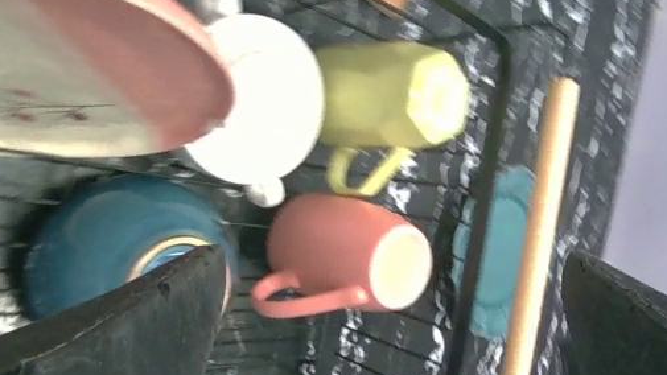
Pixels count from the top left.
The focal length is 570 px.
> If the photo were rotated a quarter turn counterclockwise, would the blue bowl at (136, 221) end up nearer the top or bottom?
bottom
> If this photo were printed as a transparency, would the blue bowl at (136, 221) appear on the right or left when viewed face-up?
left
